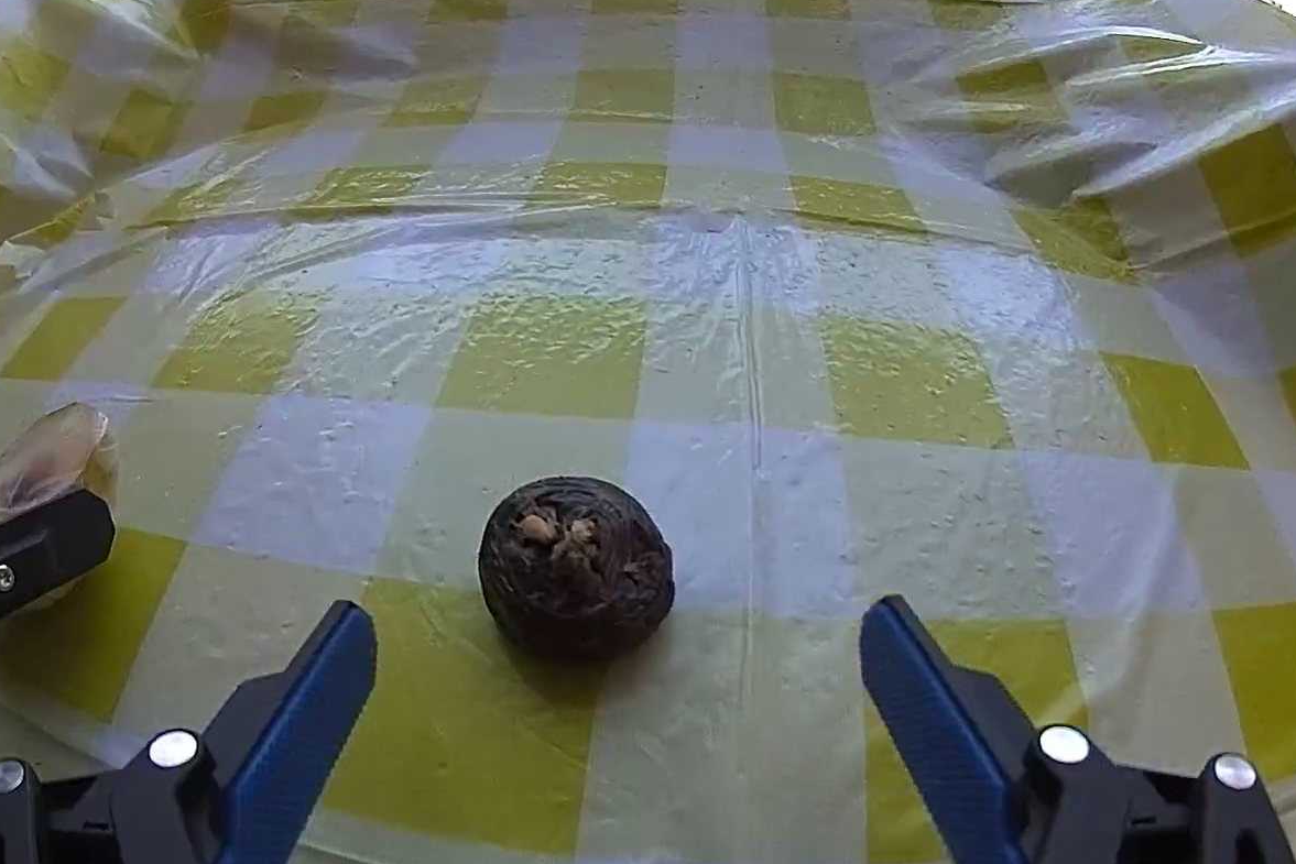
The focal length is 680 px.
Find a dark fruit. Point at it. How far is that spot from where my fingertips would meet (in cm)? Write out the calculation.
Where the fingertips would meet: pixel (625, 615), depth ≈ 12.9 cm
Dark fruit: pixel (570, 560), depth ≈ 12.4 cm
Forward = object depth − fingertip depth = 12.4 − 12.9 = -0.5 cm
Right of the fingertips ≈ -1.0 cm
Down from the fingertips ≈ -1.2 cm
Total distance = √(forward² + right² + down²) = √((-0.5)² + (-1.0)² + (-1.2)²) = 1.6 cm
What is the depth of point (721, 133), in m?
0.321
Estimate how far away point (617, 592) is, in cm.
12.7
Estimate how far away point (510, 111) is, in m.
0.348
